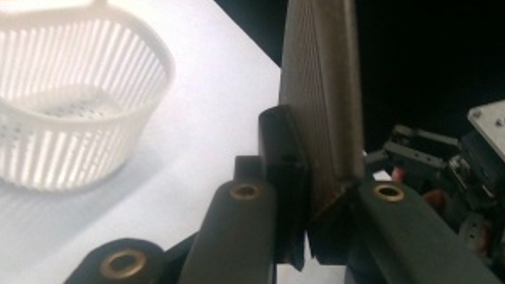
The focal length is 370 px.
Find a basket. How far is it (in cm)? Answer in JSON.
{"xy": [65, 71], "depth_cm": 30.0}
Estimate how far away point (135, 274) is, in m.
0.060
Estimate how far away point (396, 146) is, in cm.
32.2
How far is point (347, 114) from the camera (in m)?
0.078
